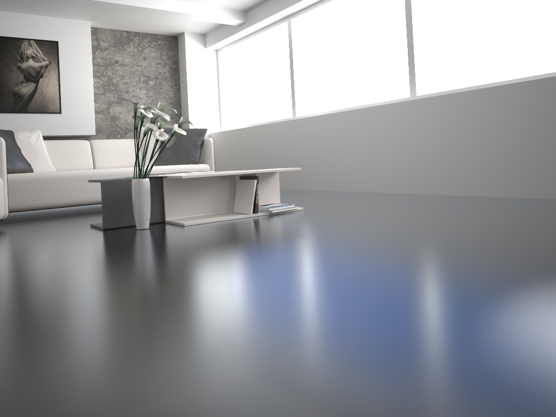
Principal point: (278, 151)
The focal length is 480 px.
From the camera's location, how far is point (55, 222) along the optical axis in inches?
142

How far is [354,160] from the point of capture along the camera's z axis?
5.07 meters

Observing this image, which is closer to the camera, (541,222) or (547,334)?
(547,334)

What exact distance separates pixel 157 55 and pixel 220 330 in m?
7.09

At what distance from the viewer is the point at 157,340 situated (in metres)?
1.06

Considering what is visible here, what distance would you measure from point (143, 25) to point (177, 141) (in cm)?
274

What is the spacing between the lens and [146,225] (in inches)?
116

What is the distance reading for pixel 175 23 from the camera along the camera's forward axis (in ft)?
23.4

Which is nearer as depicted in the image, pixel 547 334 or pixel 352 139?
pixel 547 334

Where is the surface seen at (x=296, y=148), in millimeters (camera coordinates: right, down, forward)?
(225, -32, 5906)

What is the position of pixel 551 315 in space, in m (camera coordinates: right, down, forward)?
(0.62, 0.37, 1.08)

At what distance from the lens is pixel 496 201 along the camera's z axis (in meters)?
3.48

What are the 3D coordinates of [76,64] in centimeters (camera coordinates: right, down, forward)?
(-282, -122, 671)

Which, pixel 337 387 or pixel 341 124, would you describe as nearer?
pixel 337 387

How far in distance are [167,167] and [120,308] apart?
3.66 meters

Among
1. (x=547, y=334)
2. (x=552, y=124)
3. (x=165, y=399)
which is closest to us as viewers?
(x=165, y=399)

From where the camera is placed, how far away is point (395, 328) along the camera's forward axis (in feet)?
3.46

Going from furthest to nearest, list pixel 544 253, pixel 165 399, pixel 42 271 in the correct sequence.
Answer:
1. pixel 42 271
2. pixel 544 253
3. pixel 165 399

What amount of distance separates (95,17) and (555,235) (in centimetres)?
635

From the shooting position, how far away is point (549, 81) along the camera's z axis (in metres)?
3.40

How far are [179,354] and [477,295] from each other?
782mm

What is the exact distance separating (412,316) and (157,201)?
93.4 inches

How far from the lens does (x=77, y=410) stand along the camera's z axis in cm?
77
